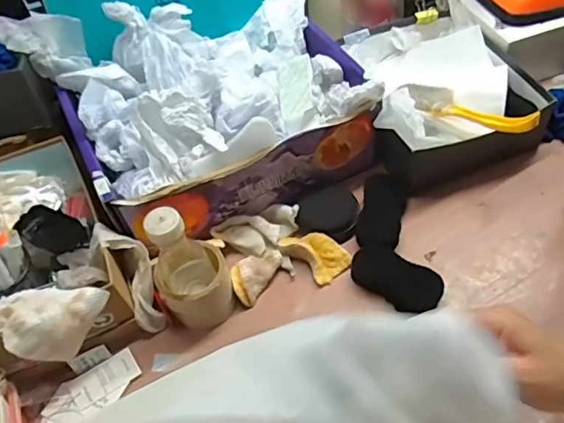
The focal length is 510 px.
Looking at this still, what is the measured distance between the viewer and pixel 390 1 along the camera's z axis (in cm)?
91.2

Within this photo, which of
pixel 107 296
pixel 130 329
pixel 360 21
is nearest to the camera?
pixel 107 296

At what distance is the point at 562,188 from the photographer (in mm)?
741

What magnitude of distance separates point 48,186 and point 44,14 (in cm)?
23.4

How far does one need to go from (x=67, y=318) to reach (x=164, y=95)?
28.7 cm

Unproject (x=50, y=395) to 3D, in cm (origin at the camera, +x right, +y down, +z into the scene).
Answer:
(-27.6, 22.5, 63.7)

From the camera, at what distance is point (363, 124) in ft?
2.40

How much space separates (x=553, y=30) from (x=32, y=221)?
866 mm

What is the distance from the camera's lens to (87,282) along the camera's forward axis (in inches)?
24.64

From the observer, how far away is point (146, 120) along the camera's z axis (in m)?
0.66

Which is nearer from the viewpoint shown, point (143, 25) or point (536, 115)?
point (536, 115)

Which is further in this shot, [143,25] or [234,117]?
[143,25]

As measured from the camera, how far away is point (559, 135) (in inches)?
31.01

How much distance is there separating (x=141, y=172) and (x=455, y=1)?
23.47 inches

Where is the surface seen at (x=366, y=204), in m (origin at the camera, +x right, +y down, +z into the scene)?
(0.126, -0.010, 0.735)

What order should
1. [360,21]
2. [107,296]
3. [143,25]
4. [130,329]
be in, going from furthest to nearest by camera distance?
[360,21] > [143,25] > [130,329] > [107,296]

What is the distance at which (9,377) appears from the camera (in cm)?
61.8

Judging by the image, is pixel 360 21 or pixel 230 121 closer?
pixel 230 121

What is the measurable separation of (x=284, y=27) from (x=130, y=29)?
22.6cm

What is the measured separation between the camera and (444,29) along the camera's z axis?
901 millimetres

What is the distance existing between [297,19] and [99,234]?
0.45 m

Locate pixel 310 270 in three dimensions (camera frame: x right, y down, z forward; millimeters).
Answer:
(42, 83, 699)

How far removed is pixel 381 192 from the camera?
0.73 metres
